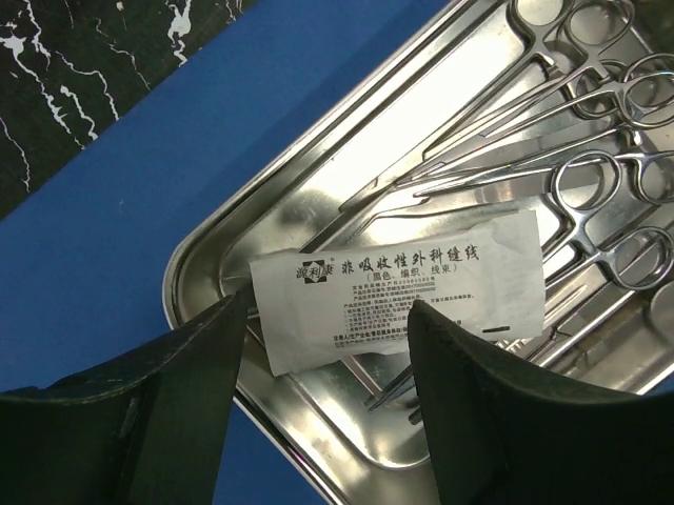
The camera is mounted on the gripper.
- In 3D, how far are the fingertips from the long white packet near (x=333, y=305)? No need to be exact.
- Close to 0.03 meters.
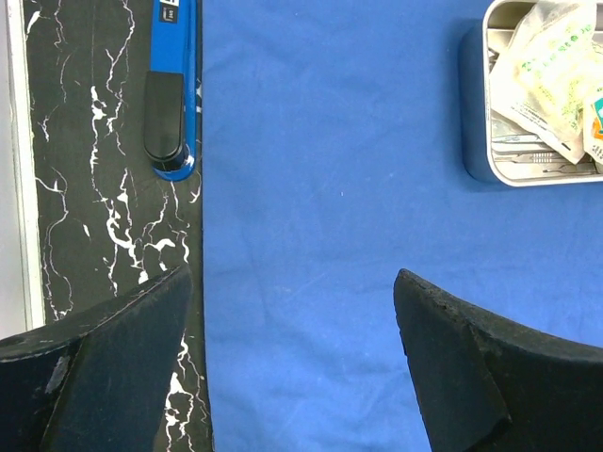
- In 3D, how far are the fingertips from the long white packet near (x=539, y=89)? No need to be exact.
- Close to 0.31 meters.
